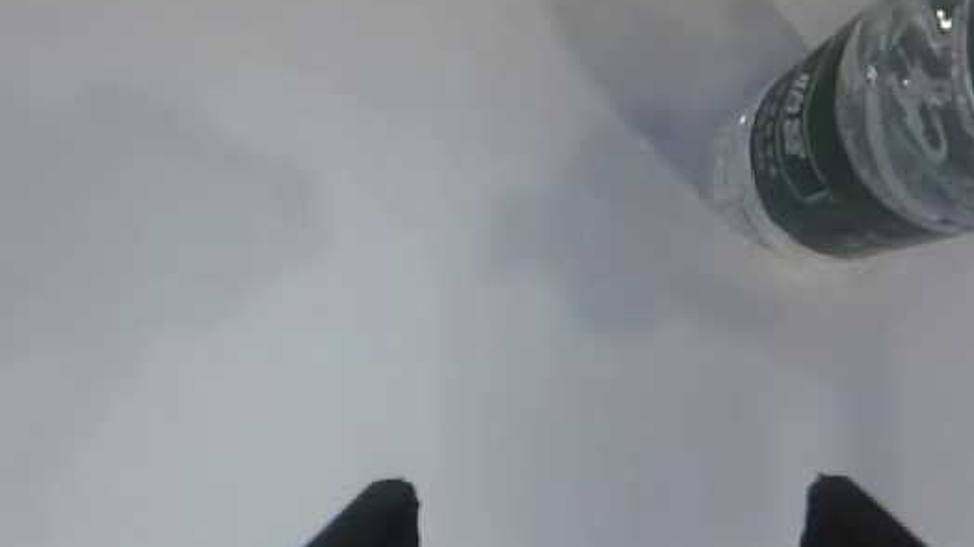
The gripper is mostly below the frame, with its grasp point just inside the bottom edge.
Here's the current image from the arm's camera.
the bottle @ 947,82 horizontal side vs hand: Right.
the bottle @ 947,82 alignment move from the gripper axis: 64mm to the right, 49mm up.
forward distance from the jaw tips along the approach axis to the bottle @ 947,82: 78mm.
